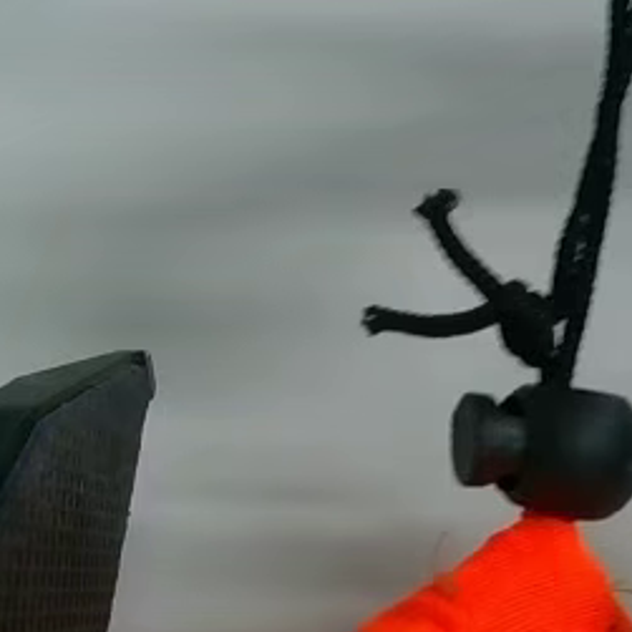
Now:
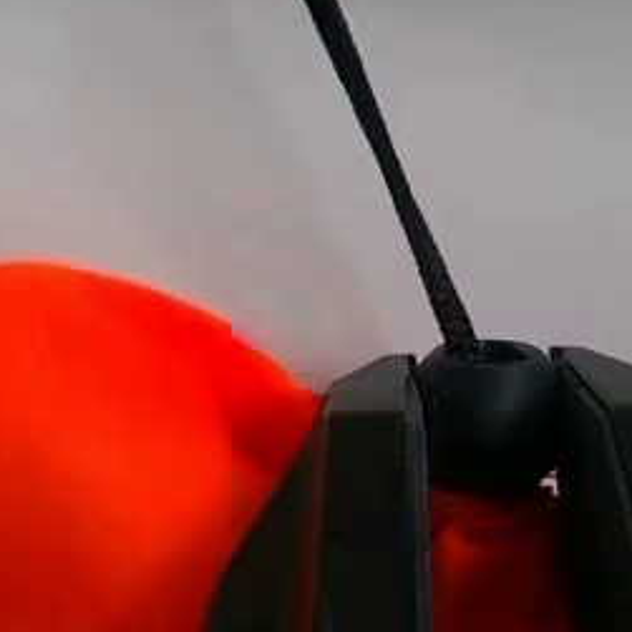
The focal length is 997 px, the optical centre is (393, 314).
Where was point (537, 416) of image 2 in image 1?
moved
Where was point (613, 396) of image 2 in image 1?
on the gripper
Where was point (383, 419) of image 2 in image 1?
on the gripper
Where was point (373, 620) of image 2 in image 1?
on the gripper
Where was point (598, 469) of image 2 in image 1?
on the gripper
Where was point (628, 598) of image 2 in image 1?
on the gripper
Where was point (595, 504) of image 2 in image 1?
on the gripper
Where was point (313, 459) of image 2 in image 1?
on the gripper
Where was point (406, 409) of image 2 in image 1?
on the gripper
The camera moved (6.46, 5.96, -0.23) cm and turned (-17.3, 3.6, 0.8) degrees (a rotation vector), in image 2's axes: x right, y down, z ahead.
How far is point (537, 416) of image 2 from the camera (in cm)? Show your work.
In image 1: it moved, so can't triangulate
Depth by eye ≈ 9.1 cm
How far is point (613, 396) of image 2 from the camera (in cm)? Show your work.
In image 1: it moves with the camera, so can't triangulate
Depth by eye ≈ 8.1 cm
